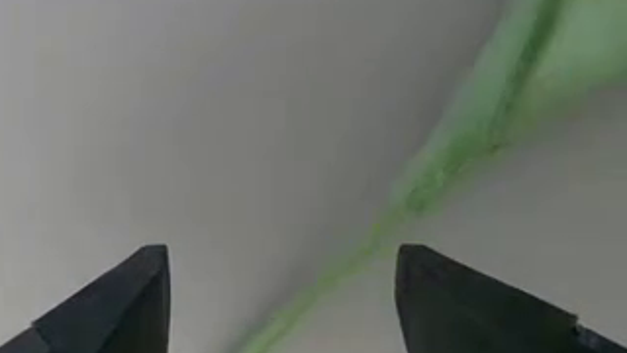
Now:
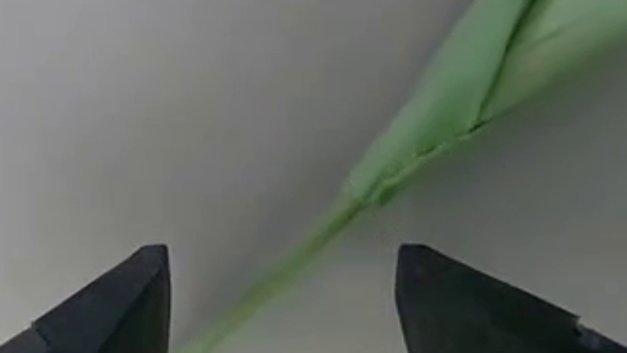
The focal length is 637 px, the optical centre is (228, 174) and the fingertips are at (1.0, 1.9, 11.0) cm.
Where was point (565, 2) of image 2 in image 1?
[557, 50]
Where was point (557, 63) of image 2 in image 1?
[558, 97]
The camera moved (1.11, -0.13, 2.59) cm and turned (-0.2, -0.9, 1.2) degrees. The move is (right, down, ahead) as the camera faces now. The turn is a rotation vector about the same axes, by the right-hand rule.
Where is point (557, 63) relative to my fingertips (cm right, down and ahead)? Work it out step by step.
Match in image 1: (558, 97)
Lens distortion: too large to triangulate
Depth ≈ 9.7 cm
Right of the camera = (x - centre x) · depth / focal length = (557 - 228) · 9.7 / 637 = 5.0 cm
Down from the camera = (y - centre y) · depth / focal length = (63 - 174) · 9.7 / 637 = -1.7 cm
Offset = (right, down, depth) - fingertips = (5.0, -1.7, 9.7) - (1.0, 1.9, 11.0) = (4.0, -3.6, -1.3) cm
Between the fingers? no
